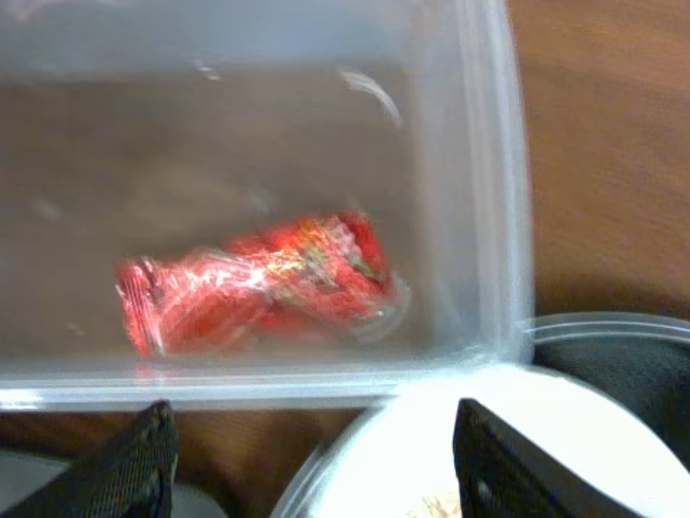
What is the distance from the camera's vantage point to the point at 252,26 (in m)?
0.256

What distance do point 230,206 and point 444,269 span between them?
120 millimetres

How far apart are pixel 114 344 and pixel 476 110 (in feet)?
0.771

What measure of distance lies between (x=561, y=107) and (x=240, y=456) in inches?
10.08

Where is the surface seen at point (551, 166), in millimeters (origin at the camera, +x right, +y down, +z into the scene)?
(112, -51, 261)

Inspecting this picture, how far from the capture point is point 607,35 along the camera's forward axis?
0.903ft

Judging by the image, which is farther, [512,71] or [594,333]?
[512,71]

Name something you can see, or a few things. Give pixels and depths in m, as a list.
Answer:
- red-and-white wrapper [253,281]: 0.235 m

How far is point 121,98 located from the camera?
0.263m

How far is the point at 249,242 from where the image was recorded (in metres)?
0.250

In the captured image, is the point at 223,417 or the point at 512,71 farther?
the point at 512,71

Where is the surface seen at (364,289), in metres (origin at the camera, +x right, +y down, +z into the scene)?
(0.010, 0.016, 0.241)

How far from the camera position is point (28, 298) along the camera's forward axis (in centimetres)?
24.2

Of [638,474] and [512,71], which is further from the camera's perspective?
[512,71]

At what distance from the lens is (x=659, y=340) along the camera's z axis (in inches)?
9.07

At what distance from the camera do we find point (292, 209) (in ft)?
0.832

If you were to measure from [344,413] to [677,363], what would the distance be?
16.6cm

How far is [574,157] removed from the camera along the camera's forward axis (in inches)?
10.31
